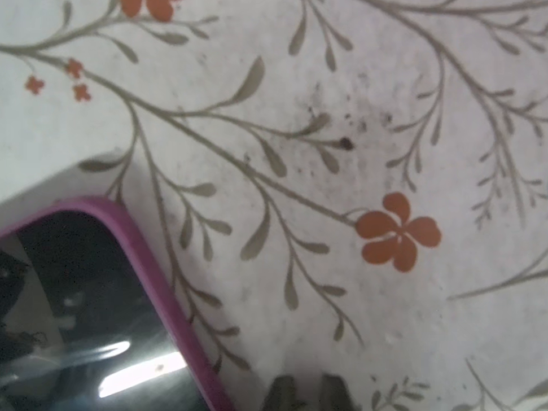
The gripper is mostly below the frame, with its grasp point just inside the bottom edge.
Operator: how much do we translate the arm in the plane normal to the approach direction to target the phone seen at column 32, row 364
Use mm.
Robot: left 62 and up 14
